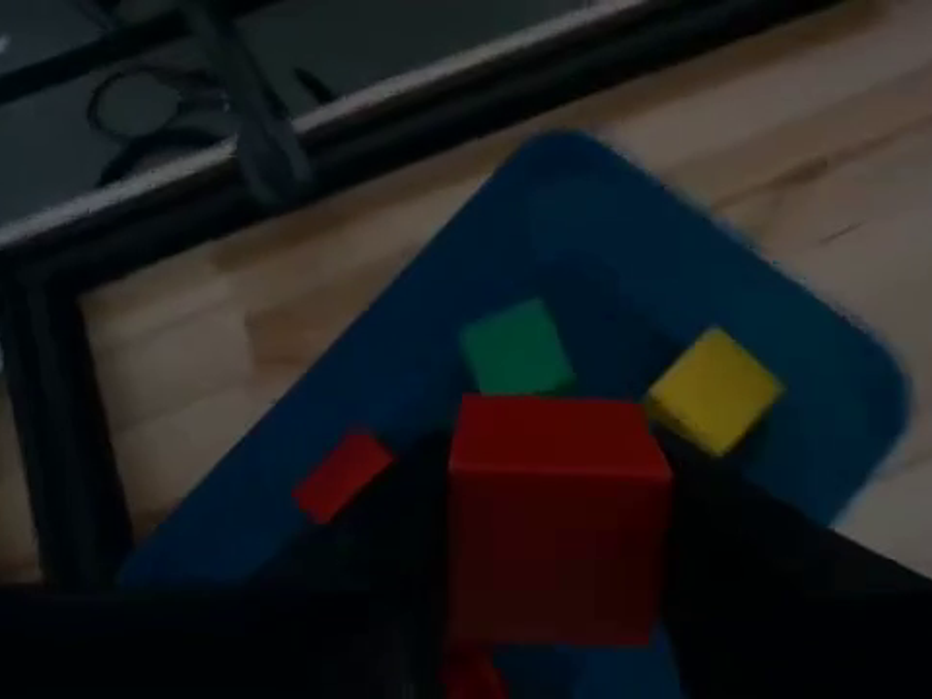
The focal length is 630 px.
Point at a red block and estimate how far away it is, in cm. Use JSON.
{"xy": [560, 472], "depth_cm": 8.2}
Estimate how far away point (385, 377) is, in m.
0.190
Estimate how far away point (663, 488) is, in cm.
8.6
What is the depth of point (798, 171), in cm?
24.4
